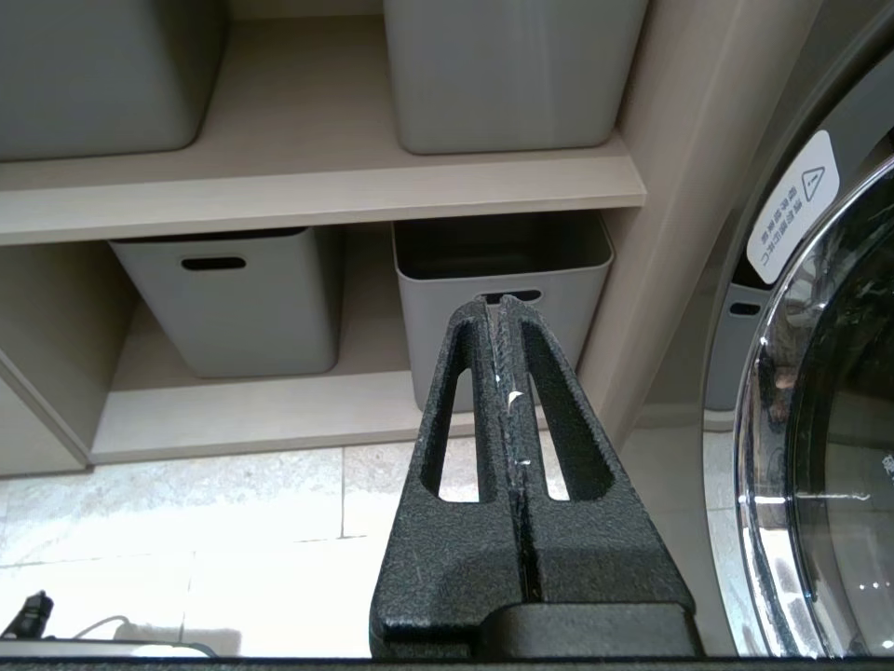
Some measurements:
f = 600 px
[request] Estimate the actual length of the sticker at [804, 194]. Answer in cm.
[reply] It measures roughly 8.0 cm.
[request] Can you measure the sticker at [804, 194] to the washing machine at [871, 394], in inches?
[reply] They're about 5.4 in apart.
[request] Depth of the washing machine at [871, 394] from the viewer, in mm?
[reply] It's about 374 mm away.
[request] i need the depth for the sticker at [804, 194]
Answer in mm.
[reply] Its depth is about 340 mm.
